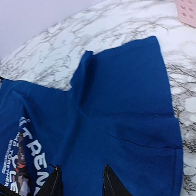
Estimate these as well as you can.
### How far ahead of the fingertips is the clothing at (125, 107), measured along the gripper's pointing direction?
A. 0.104 m B. 0.058 m
A

### Say whether the arm needs to shift left or right to align with the clothing at (125, 107).
A. left B. right
B

